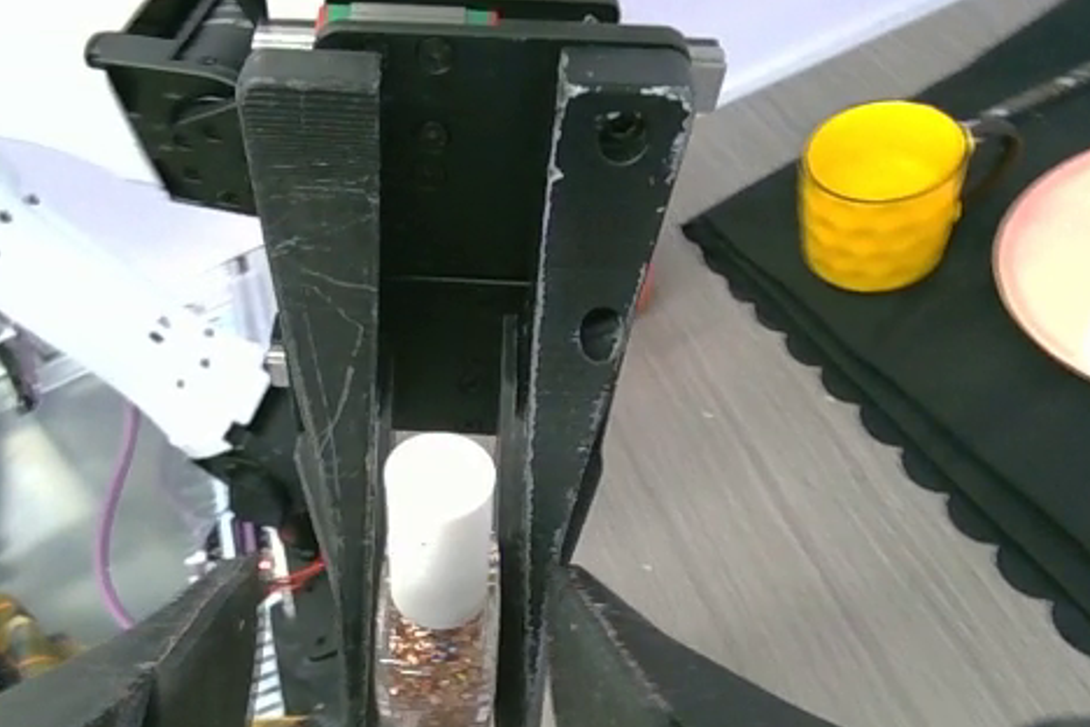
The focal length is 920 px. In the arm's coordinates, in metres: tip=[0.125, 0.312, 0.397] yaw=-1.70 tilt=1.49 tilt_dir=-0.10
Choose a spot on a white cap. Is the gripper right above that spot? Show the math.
White cap: at (441, 474)
Spot straight below the gripper: (398, 577)
Gap right in the picture ~ 0.015 m
Gap up in the picture ~ 0.003 m
Picture right, in the arm's axes = (cos(yaw), sin(yaw)) = (cos(-1.70), sin(-1.70)) = (-0.129, -0.992)
Picture up, in the arm's axes = (-sin(yaw), cos(yaw)) = (0.992, -0.129)
Move = gap right * picture right + gap up * picture up = 0.015 * (-0.129, -0.992) + 0.003 * (0.992, -0.129) = (0.001, -0.015) m
New position = tip + move = (0.125, 0.312) + (0.001, -0.015) = (0.126, 0.297) m
Length of the move = sqrt(0.001**2 + (-0.015)**2) = 0.015 m
Lined up (within 0.02 m)? 0.015 < 0.02, so yes
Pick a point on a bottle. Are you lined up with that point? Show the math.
Bottle: at (441, 574)
Spot straight below the gripper: (398, 577)
Gap right in the picture ~ 0.011 m
Gap up in the picture ~ -0.006 m
Picture right, in the arm's axes = (cos(yaw), sin(yaw)) = (cos(-1.70), sin(-1.70)) = (-0.129, -0.992)
Picture up, in the arm's axes = (-sin(yaw), cos(yaw)) = (0.992, -0.129)
Move = gap right * picture right + gap up * picture up = 0.011 * (-0.129, -0.992) + (-0.006) * (0.992, -0.129) = (-0.007, -0.010) m
New position = tip + move = (0.125, 0.312) + (-0.007, -0.010) = (0.118, 0.302) m
Length of the move = sqrt((-0.007)**2 + (-0.010)**2) = 0.012 m
Lined up (within 0.02 m)? 0.012 < 0.02, so yes
